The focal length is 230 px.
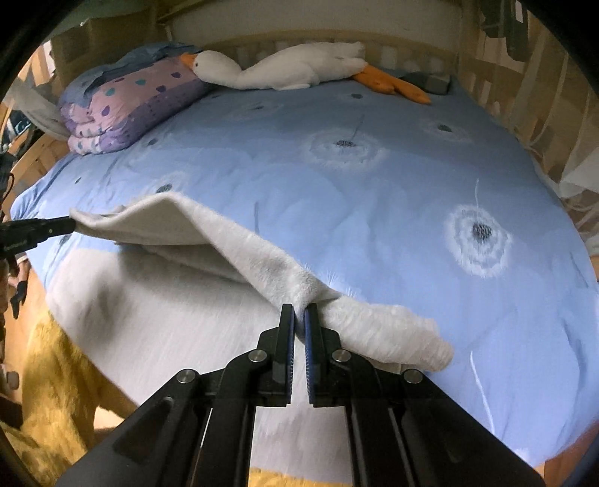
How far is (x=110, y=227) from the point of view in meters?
0.188

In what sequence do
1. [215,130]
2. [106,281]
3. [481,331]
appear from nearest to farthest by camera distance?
[481,331] < [106,281] < [215,130]

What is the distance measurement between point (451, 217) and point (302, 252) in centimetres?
23.8

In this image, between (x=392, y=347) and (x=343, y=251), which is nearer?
(x=392, y=347)

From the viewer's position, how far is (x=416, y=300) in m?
0.238

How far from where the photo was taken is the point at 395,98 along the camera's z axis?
65.0 cm

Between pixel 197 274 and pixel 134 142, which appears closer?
pixel 197 274

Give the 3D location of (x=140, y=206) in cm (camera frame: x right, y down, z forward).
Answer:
(-13.9, -4.1, 16.7)

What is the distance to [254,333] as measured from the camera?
224 millimetres

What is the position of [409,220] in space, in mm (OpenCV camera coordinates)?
(160, -46, 304)

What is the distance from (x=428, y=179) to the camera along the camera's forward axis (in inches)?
13.78

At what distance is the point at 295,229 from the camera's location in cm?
30.8

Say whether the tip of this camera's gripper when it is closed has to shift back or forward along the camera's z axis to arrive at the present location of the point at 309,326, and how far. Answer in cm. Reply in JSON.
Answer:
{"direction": "back", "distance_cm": 2.8}

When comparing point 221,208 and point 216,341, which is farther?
point 221,208

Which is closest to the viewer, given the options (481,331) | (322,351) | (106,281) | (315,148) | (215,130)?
(322,351)

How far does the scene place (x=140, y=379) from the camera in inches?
7.53

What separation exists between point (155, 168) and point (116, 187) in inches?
4.82

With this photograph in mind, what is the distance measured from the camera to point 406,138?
0.448 meters

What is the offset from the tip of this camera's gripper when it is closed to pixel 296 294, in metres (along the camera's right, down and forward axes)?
(-0.002, -0.010, 0.015)

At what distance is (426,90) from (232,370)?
115.9 cm

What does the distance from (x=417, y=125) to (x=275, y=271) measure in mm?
599

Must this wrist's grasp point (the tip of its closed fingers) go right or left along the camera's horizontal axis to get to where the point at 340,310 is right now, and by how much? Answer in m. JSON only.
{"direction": "right", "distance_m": 0.026}

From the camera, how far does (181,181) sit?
1.330 feet

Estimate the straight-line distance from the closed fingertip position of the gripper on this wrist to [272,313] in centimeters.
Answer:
11.3

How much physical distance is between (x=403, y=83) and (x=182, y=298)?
96.3cm

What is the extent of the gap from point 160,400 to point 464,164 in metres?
0.570

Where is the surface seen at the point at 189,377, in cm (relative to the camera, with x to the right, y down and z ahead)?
(-3.7, 4.2, 6.4)
